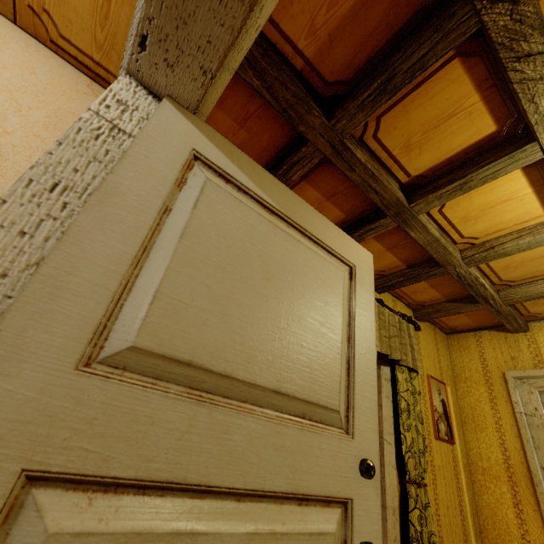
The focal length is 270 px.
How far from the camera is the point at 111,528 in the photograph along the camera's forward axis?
47 centimetres

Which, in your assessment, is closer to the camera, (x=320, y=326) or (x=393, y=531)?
(x=320, y=326)

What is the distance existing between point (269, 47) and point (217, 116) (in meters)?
0.52

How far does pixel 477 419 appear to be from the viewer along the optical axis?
315 cm

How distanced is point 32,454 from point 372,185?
197cm

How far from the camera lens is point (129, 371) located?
1.91ft

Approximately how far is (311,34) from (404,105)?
621 mm

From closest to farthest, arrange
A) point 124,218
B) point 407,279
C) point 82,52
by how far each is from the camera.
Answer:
point 124,218 < point 82,52 < point 407,279

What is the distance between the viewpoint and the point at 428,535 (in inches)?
82.4

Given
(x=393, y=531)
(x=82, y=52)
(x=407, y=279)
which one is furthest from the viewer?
(x=407, y=279)

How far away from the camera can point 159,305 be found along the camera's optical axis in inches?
25.3

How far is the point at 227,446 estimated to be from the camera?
2.09ft

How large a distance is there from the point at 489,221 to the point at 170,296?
2.42m

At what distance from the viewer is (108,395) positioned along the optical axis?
53 cm

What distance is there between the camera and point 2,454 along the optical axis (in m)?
0.42

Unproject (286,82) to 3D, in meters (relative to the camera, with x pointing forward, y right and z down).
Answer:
(1.40, 0.08, -0.98)

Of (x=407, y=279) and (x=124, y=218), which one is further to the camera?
(x=407, y=279)

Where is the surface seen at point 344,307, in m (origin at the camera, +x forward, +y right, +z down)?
(1.11, 0.30, 0.14)

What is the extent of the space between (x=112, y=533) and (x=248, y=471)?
0.28 meters

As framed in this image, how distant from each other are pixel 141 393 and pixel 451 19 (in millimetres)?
1728

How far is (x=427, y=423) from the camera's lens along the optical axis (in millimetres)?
2787

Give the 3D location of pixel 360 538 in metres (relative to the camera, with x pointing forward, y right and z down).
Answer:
(0.78, 0.26, 0.77)

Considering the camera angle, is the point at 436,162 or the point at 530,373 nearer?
the point at 436,162
